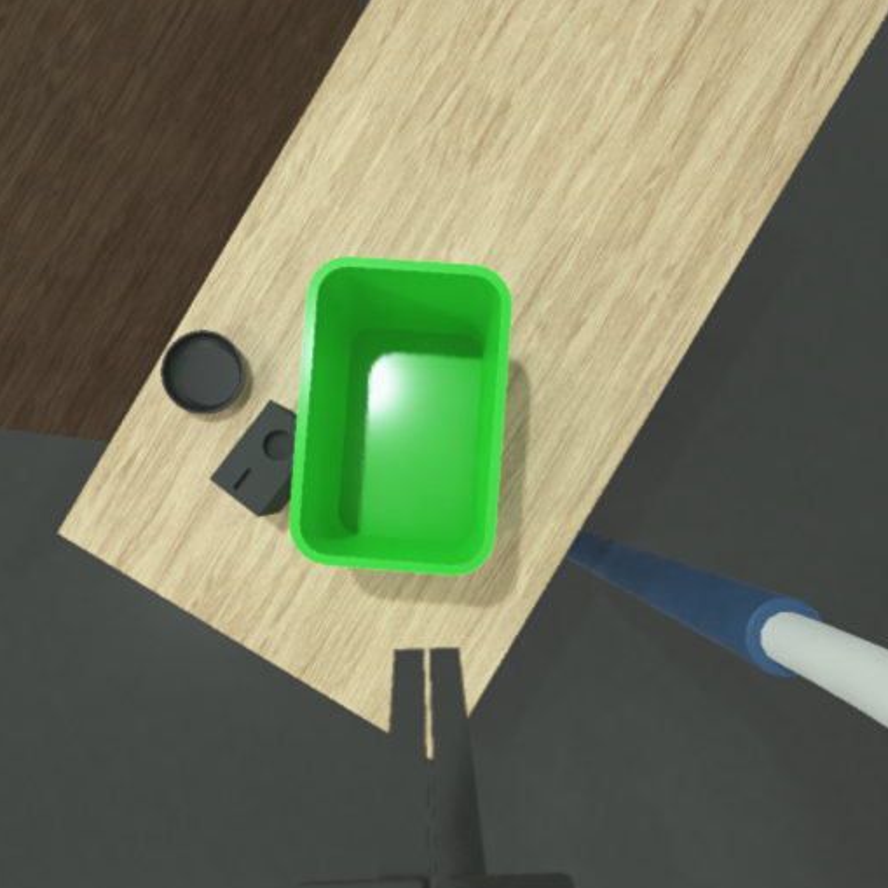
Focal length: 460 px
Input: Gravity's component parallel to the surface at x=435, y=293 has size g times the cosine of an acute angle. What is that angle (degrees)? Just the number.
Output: 0
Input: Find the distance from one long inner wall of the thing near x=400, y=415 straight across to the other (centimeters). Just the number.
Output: 15.5
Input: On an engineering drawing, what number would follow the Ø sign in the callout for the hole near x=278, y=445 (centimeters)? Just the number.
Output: 3.3
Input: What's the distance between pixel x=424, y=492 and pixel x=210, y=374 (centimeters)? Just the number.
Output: 29.2
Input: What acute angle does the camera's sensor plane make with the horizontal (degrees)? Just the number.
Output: 5
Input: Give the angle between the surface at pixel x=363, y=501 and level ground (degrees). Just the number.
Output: 0
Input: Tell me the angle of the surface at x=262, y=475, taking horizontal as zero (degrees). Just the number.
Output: 0
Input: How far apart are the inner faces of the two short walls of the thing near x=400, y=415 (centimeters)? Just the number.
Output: 24.3
